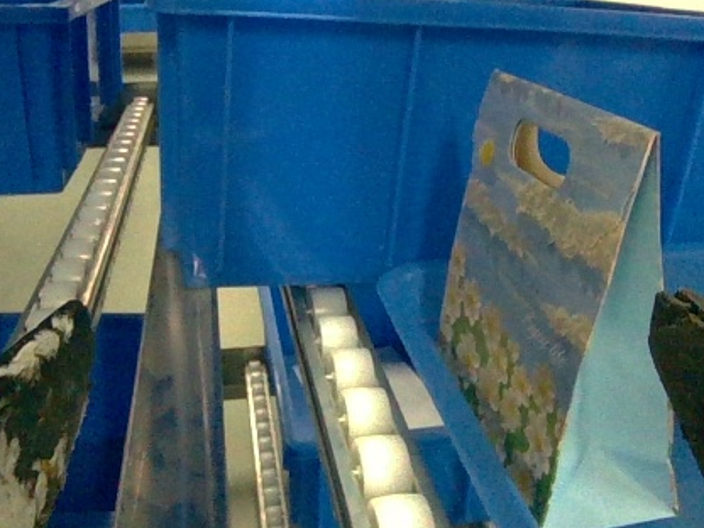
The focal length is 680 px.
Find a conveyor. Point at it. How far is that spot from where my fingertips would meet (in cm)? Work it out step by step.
Where the fingertips would meet: at (379, 319), depth ≈ 10.0 cm
Conveyor: at (356, 425), depth ≈ 32.5 cm
Forward = object depth − fingertip depth = 32.5 − 10.0 = 22.5 cm
Right of the fingertips ≈ 0.8 cm
Down from the fingertips ≈ 10.2 cm
Distance = √(forward² + right² + down²) = √(22.5² + 0.8² + 10.2²) = 24.7 cm
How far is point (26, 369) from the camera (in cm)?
8.0
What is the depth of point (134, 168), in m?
0.737
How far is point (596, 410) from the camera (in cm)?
25.3
